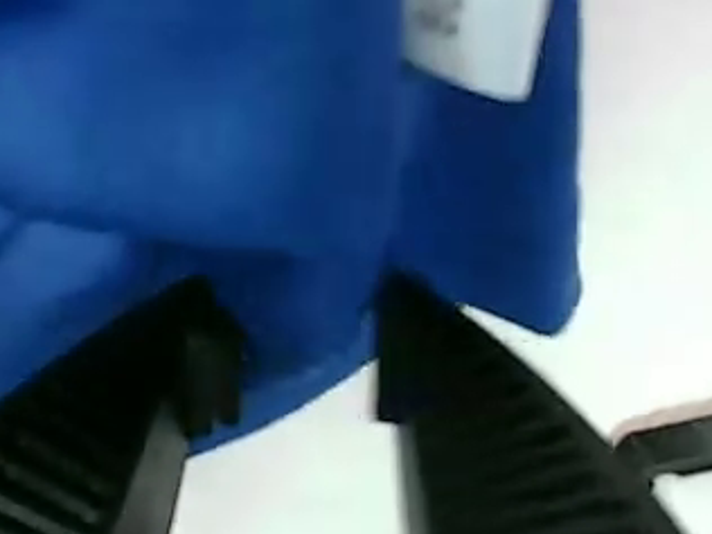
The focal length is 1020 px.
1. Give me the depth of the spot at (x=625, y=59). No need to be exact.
13 centimetres.
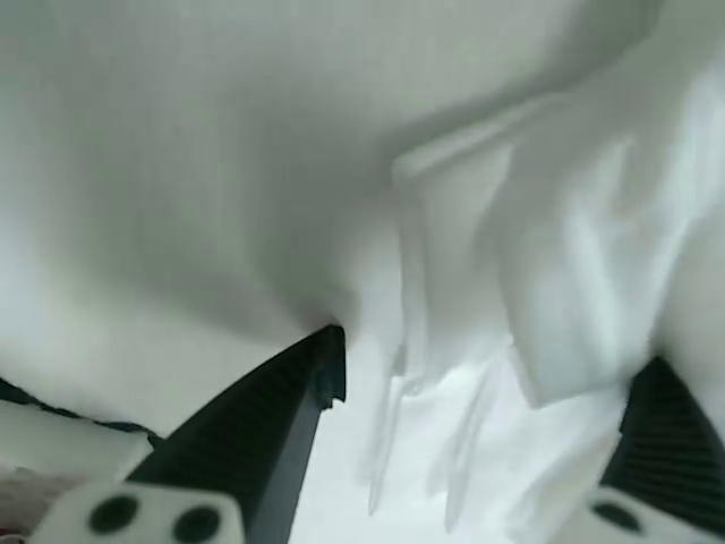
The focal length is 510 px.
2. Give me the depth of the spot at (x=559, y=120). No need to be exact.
10 centimetres.
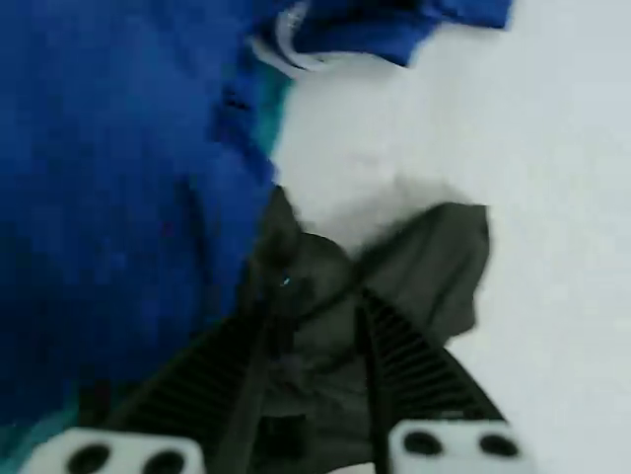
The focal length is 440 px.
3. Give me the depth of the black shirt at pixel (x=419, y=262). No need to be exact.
19 centimetres.
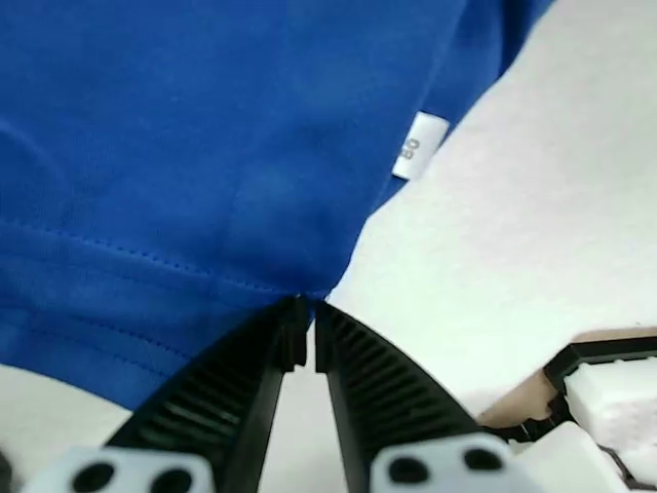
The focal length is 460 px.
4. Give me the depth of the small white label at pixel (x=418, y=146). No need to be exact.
11 centimetres.
